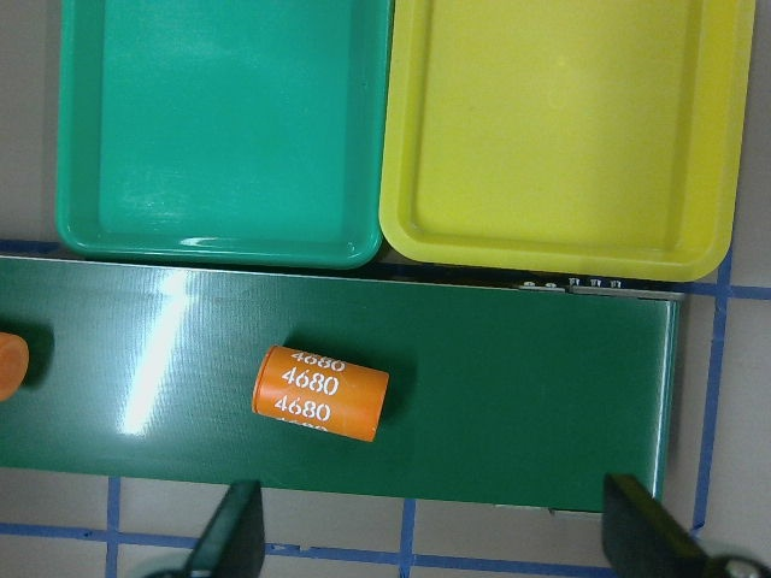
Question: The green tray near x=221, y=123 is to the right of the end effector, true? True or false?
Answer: False.

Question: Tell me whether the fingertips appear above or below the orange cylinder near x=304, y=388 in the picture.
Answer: Below.

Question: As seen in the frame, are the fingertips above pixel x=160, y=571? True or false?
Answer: True.

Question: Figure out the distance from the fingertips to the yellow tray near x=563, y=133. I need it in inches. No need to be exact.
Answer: 14 in.

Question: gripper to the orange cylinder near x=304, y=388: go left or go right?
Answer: Left.

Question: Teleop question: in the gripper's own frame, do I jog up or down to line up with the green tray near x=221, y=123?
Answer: Up.

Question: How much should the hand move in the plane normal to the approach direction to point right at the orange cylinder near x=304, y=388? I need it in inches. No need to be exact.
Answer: Left 3 in, down 1 in.

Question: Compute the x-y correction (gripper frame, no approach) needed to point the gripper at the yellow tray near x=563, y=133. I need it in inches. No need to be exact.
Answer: Right 5 in, up 6 in.

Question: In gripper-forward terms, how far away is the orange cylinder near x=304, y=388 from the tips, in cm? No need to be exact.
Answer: 20 cm.

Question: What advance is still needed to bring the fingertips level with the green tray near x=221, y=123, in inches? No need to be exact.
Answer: 12 in.

